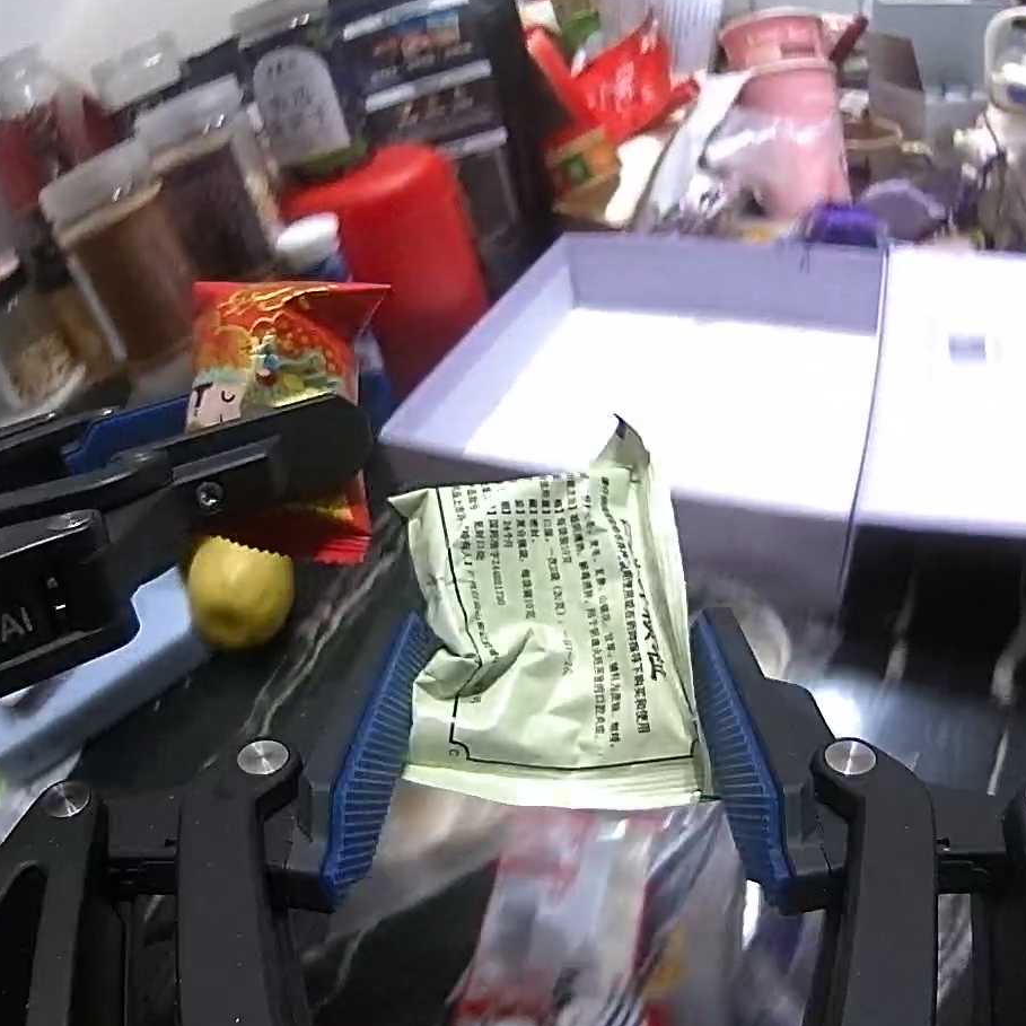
To get the yellow fruit at (239,589) over to the pale green paper sachet, would it have to go right or left in the image?
Answer: Right.
I'm curious, is the pale green paper sachet wider than 1.2 in?
Answer: Yes.
To be placed on the shallow lilac cardboard box at (459,392), does the yellow fruit at (239,589) have to go down or up in the frame?
Answer: Up.
